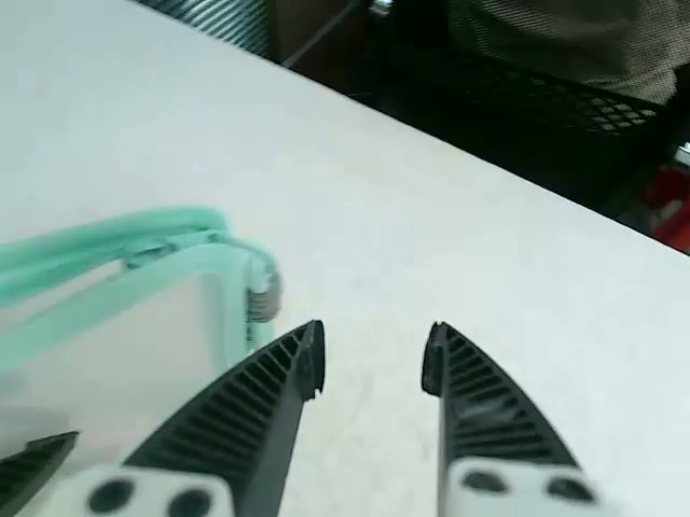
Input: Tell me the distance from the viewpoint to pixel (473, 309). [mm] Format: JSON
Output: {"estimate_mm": 376}
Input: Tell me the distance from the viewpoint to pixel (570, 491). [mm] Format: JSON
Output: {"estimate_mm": 76}
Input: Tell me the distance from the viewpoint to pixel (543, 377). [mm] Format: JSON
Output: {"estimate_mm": 354}
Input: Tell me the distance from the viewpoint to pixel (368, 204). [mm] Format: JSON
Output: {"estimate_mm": 420}
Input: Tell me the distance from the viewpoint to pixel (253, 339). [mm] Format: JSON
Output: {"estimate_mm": 333}
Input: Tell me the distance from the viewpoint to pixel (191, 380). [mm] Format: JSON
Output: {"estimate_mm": 316}
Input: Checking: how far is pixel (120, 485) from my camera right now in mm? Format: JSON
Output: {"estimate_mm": 74}
